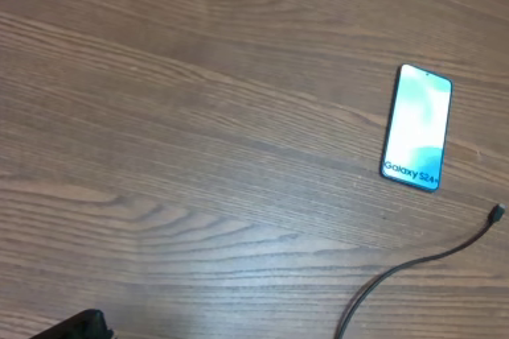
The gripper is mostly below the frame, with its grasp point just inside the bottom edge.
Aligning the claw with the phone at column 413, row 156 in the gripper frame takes 113 millimetres right and 126 millimetres down.
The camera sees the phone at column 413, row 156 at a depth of 515 millimetres.
